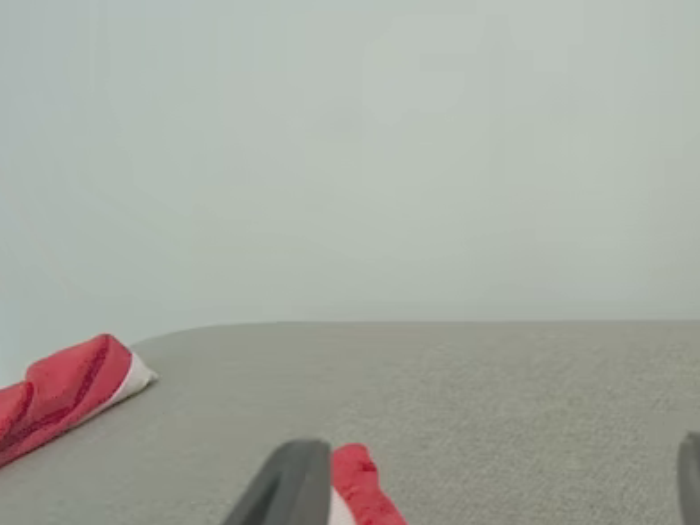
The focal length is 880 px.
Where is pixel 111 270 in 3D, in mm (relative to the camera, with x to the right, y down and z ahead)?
(-240, 13, 977)

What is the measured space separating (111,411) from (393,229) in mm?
280

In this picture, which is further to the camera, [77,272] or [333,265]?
[77,272]

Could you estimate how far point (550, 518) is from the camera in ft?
0.955

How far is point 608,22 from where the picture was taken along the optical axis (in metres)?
0.569

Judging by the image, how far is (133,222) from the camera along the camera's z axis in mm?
927

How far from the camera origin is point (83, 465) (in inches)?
18.76

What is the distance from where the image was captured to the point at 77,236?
0.993 m

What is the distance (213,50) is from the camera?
30.95 inches

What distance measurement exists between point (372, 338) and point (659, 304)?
0.218 m

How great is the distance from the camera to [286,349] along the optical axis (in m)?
0.560

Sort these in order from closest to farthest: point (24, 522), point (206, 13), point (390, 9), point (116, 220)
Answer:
point (24, 522) → point (390, 9) → point (206, 13) → point (116, 220)

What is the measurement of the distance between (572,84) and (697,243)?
136 mm

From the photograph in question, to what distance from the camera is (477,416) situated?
383 millimetres

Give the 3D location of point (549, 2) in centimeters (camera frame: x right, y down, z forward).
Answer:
(13.1, -16.8, 59.1)

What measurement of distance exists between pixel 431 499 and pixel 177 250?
61.4cm

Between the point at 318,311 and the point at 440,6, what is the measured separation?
0.294 metres

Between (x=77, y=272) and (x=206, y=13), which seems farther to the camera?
(x=77, y=272)

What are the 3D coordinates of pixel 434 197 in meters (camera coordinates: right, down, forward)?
(0.067, -0.051, 0.696)

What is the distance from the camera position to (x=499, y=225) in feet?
2.190

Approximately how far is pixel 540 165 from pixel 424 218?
0.116 m

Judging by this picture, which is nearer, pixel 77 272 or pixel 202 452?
pixel 202 452

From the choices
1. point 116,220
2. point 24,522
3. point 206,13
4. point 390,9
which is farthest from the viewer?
point 116,220
